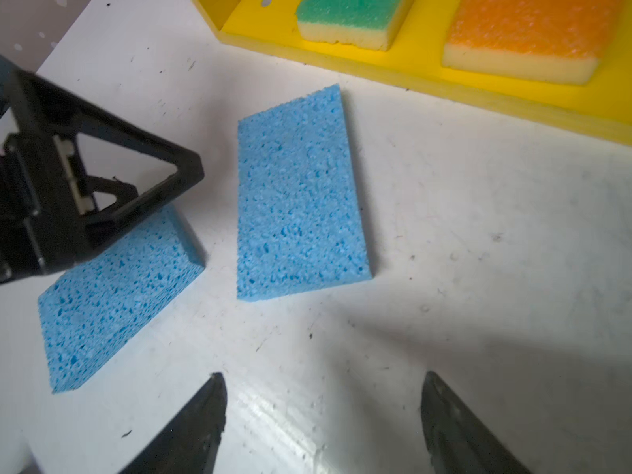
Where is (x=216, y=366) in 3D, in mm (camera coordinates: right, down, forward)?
(-58, 71, 159)

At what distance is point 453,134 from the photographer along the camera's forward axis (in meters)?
0.153

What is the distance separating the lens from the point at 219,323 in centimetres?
16.7

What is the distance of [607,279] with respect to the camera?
11.1 cm

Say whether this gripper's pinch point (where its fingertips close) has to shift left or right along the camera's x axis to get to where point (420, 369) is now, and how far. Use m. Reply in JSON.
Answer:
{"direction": "right", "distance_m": 0.047}

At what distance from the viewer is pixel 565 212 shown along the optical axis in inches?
4.85

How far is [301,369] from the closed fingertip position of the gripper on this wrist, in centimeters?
5.1

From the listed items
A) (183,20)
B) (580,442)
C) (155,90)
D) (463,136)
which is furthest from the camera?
(183,20)

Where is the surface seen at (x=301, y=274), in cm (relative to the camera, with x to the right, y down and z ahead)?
(-0.8, 1.9, 14.1)

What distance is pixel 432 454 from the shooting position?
0.276 ft

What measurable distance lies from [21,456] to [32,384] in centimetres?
4.1

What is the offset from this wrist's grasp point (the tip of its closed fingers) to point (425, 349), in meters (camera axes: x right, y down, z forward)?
(0.050, 0.001, 0.031)

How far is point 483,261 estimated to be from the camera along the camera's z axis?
129 mm

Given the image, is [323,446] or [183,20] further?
[183,20]

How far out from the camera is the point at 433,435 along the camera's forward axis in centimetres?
8.4

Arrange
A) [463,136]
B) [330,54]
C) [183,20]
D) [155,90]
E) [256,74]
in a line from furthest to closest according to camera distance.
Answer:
[183,20], [155,90], [256,74], [330,54], [463,136]

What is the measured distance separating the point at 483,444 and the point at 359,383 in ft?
0.243

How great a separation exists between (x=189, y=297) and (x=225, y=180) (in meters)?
0.081

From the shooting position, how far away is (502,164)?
0.455 feet

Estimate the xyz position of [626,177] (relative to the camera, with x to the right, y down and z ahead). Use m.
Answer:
(0.145, -0.026, 0.119)

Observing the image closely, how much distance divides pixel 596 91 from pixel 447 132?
2.61 inches

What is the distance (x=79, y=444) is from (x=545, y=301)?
276 mm

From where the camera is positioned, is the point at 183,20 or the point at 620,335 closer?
the point at 620,335

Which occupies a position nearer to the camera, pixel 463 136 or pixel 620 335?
pixel 620 335

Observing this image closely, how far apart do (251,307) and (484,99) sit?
17.6cm

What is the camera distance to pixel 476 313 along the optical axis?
0.405 ft

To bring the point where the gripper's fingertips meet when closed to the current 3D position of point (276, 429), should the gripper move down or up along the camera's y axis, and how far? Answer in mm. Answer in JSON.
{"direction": "down", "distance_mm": 43}
